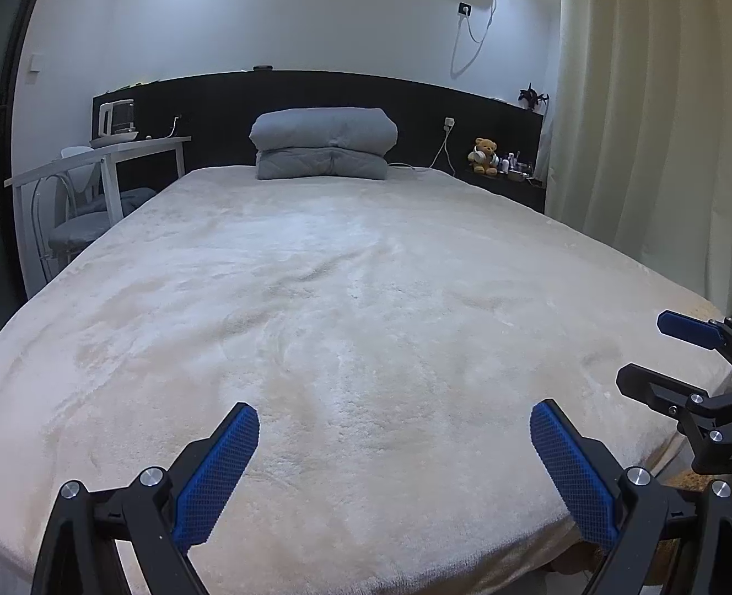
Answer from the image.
In this image, the depth of the spot at pixel (542, 580) is roughly 1.4 ft.
In this image, the depth of the cream plush blanket at (367, 303) is roughly 1.4 ft.
In this image, the depth of the teddy bear at (484, 154) is roughly 6.5 ft.
In this image, the depth of the folded grey quilt at (323, 143) is roughly 4.7 ft.
In this image, the depth of the spot at pixel (507, 175) is roughly 6.5 ft.
In this image, the depth of the spot at pixel (443, 266) is roughly 1.8 ft.
Between the spot at pixel (246, 156) and the spot at pixel (232, 354), the nearer to the camera turns out to be the spot at pixel (232, 354).
The z-distance from the camera to the spot at pixel (406, 75) is 5.9 ft.
